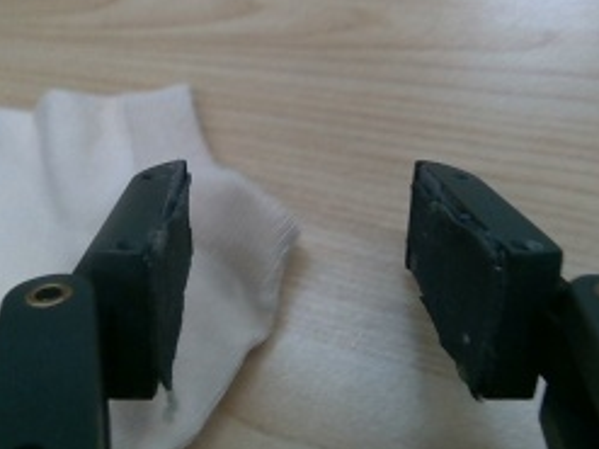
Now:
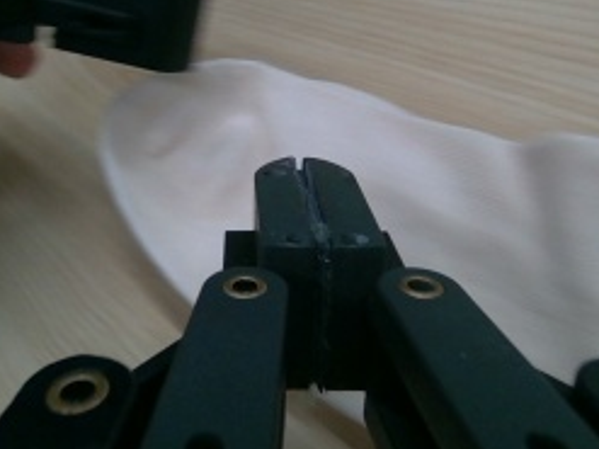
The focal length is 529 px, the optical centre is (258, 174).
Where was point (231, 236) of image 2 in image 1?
on the gripper
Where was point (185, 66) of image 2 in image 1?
moved
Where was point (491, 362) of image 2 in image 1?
on the gripper
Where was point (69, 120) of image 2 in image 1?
out of view
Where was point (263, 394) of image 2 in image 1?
on the gripper
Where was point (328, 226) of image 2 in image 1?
on the gripper
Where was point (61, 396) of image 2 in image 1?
on the gripper
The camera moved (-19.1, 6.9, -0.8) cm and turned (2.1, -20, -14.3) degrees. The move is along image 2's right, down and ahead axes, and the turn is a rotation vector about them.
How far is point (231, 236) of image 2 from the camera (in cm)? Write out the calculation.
Same point in image 1: it moves with the camera, so can't triangulate
Depth: about 9.1 cm
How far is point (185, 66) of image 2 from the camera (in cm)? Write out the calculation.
Same point in image 1: it moved, so can't triangulate
Depth: about 15.7 cm
